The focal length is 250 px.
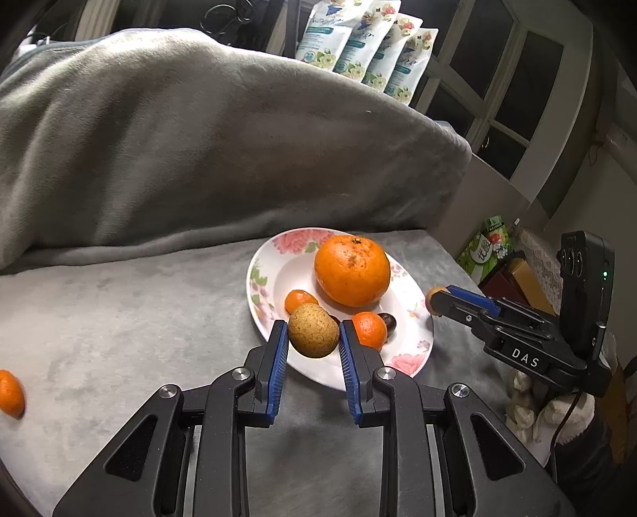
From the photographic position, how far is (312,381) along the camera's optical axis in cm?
17.0

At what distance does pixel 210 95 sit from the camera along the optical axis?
140mm

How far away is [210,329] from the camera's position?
0.573ft

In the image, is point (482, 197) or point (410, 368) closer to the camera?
point (410, 368)

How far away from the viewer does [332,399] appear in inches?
6.41

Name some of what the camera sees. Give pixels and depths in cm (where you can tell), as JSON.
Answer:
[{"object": "brown kiwi-like fruit", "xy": [313, 336], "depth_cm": 10.8}, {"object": "floral white plate", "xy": [265, 314], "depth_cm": 17.3}, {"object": "loose mandarin", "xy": [10, 394]}, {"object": "dark grape", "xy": [387, 321]}, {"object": "blanket-covered backrest", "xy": [199, 151], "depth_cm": 16.8}]

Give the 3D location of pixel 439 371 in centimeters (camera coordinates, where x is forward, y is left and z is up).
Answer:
(20.5, -12.5, -10.7)

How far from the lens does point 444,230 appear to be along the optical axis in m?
0.532

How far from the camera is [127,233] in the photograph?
0.619ft

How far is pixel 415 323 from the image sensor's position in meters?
0.219

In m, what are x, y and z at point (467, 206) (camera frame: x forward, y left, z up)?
(0.500, -0.375, 0.140)

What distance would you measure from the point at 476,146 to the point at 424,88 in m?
0.783

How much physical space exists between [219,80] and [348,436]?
0.278 metres

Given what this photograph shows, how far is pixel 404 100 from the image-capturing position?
1.301 feet

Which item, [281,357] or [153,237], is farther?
[153,237]

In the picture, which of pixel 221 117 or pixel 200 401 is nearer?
pixel 200 401

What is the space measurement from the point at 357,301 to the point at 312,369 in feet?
0.256

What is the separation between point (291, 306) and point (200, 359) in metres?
0.084
